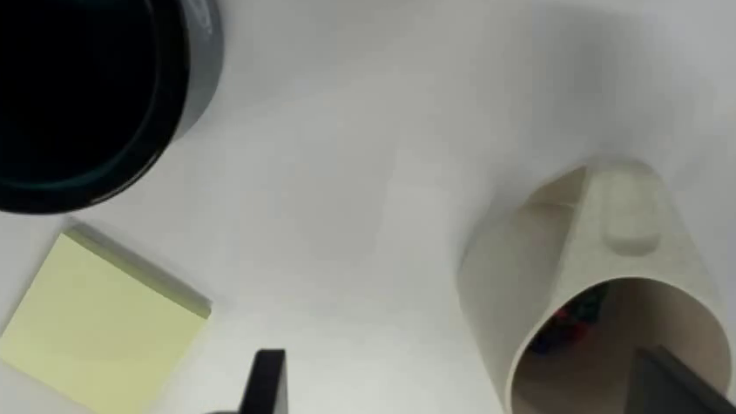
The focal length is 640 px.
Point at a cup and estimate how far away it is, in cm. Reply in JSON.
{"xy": [594, 232], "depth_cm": 20.4}
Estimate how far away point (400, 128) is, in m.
0.28
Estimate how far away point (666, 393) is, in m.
0.14
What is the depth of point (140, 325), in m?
0.31
